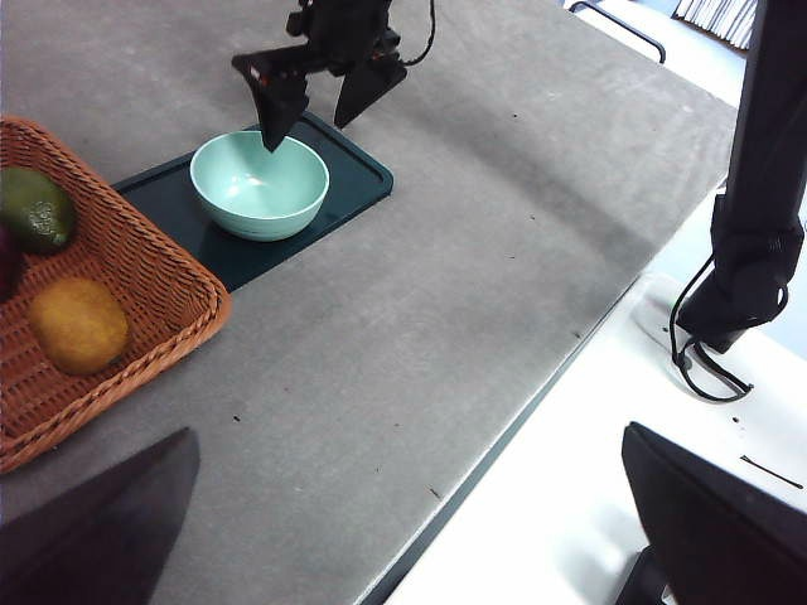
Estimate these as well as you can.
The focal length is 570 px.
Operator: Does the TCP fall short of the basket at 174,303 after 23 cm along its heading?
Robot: yep
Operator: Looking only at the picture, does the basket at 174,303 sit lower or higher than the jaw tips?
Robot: higher
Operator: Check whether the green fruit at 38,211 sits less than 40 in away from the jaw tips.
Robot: yep
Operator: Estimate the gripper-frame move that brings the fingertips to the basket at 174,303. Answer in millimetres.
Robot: 186 to the left; 85 down; 311 forward
